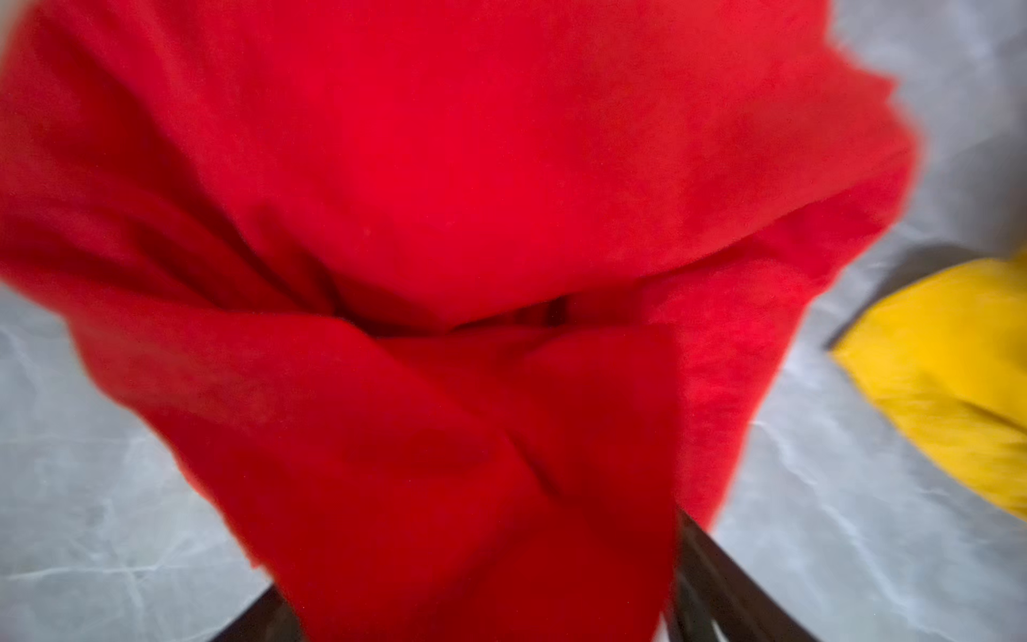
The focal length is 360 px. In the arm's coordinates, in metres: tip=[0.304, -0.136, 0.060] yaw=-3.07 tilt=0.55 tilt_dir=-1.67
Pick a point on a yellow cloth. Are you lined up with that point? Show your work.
Yellow cloth: at (932, 353)
Where the gripper would land: (495, 463)
Gap right in the picture ≈ 0.194 m
Gap up in the picture ≈ 0.040 m
Picture right, in the arm's axes = (cos(yaw), sin(yaw)) = (cos(-3.07), sin(-3.07)) = (-0.997, -0.072)
Picture up, in the arm's axes = (-sin(yaw), cos(yaw)) = (0.072, -0.997)
Move = gap right · picture right + gap up · picture up = 0.194 · (-0.997, -0.072) + 0.040 · (0.072, -0.997) = (-0.191, -0.054) m
Target = tip + move = (0.304, -0.136) + (-0.191, -0.054) = (0.113, -0.190) m
Length of the move = √((-0.191)² + (-0.054)²) = 0.198 m
Lined up (within 0.02 m)? 0.198 ≥ 0.02, so no
